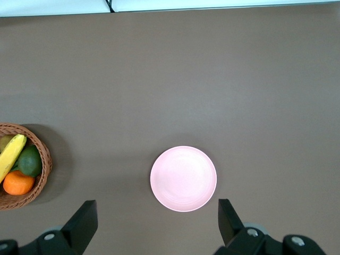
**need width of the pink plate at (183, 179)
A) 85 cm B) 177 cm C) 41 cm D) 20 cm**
D

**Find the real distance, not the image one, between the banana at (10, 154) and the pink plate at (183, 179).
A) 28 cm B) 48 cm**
B

